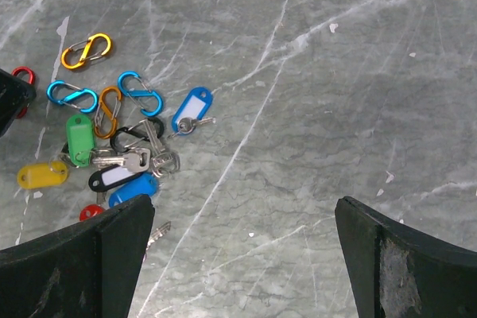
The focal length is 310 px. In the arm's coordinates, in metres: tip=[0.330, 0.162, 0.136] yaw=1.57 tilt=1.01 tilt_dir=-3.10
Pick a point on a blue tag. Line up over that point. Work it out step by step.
Blue tag: at (197, 102)
Where the gripper would land: (263, 201)
Error right in the picture ≈ -0.060 m
Error up in the picture ≈ 0.090 m
Picture right, in the arm's axes = (cos(yaw), sin(yaw)) = (cos(1.57), sin(1.57)) = (0.001, 1.000)
Picture up, in the arm's axes = (-sin(yaw), cos(yaw)) = (-1.000, 0.001)
Move = error right * picture right + error up * picture up = -0.060 * (0.001, 1.000) + 0.090 * (-1.000, 0.001) = (-0.090, -0.060) m
New position = tip + move = (0.330, 0.162) + (-0.090, -0.060) = (0.240, 0.102) m
Distance to move = sqrt((-0.090)^2 + (-0.060)^2) = 0.108 m
Lined up before moving (within 0.02 m)? 0.108 >= 0.02, so no
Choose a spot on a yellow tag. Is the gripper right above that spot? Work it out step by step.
Yellow tag: at (35, 176)
Where the gripper would land: (263, 201)
Error right in the picture ≈ -0.211 m
Error up in the picture ≈ 0.023 m
Picture right, in the arm's axes = (cos(yaw), sin(yaw)) = (cos(1.57), sin(1.57)) = (0.001, 1.000)
Picture up, in the arm's axes = (-sin(yaw), cos(yaw)) = (-1.000, 0.001)
Move = error right * picture right + error up * picture up = -0.211 * (0.001, 1.000) + 0.023 * (-1.000, 0.001) = (-0.023, -0.211) m
New position = tip + move = (0.330, 0.162) + (-0.023, -0.211) = (0.307, -0.049) m
Distance to move = sqrt((-0.023)^2 + (-0.211)^2) = 0.212 m
Lined up (within 0.02 m)? 0.212 >= 0.02, so no
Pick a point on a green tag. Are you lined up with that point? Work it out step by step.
Green tag: at (79, 126)
Where the gripper would land: (263, 201)
Error right in the picture ≈ -0.170 m
Error up in the picture ≈ 0.069 m
Picture right, in the arm's axes = (cos(yaw), sin(yaw)) = (cos(1.57), sin(1.57)) = (0.001, 1.000)
Picture up, in the arm's axes = (-sin(yaw), cos(yaw)) = (-1.000, 0.001)
Move = error right * picture right + error up * picture up = -0.170 * (0.001, 1.000) + 0.069 * (-1.000, 0.001) = (-0.069, -0.170) m
New position = tip + move = (0.330, 0.162) + (-0.069, -0.170) = (0.261, -0.008) m
Distance to move = sqrt((-0.069)^2 + (-0.170)^2) = 0.183 m
Lined up (within 0.02 m)? 0.183 >= 0.02, so no
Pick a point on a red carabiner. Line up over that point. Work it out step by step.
Red carabiner: at (28, 71)
Where the gripper would land: (263, 201)
Error right in the picture ≈ -0.226 m
Error up in the picture ≈ 0.124 m
Picture right, in the arm's axes = (cos(yaw), sin(yaw)) = (cos(1.57), sin(1.57)) = (0.001, 1.000)
Picture up, in the arm's axes = (-sin(yaw), cos(yaw)) = (-1.000, 0.001)
Move = error right * picture right + error up * picture up = -0.226 * (0.001, 1.000) + 0.124 * (-1.000, 0.001) = (-0.124, -0.226) m
New position = tip + move = (0.330, 0.162) + (-0.124, -0.226) = (0.206, -0.064) m
Distance to move = sqrt((-0.124)^2 + (-0.226)^2) = 0.258 m
Lined up before moving (within 0.02 m)? 0.258 >= 0.02, so no
